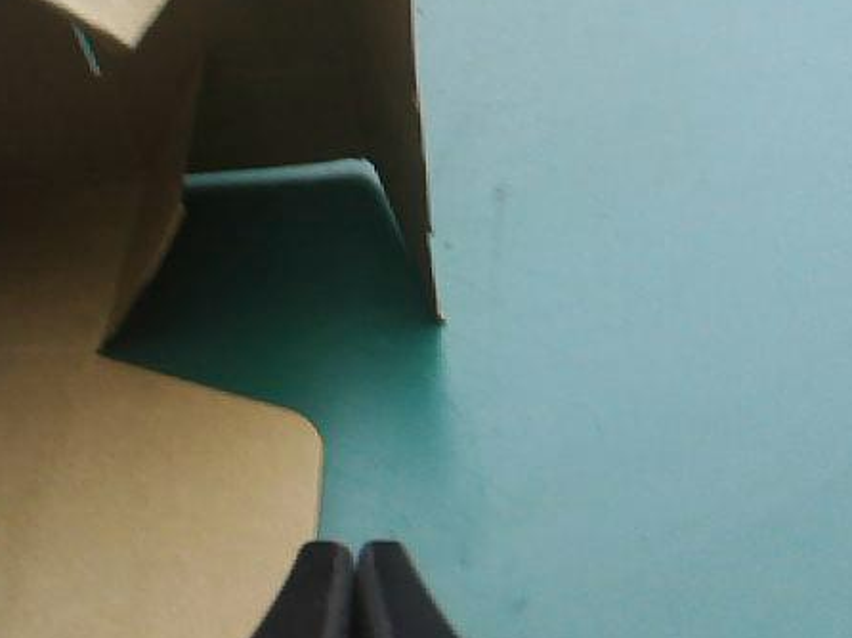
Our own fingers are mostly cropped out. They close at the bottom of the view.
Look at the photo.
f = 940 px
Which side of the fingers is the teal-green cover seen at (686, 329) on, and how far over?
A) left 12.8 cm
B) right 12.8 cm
B

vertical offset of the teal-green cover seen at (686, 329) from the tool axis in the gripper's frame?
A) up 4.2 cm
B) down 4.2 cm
B

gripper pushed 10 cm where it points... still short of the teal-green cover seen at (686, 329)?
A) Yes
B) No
A

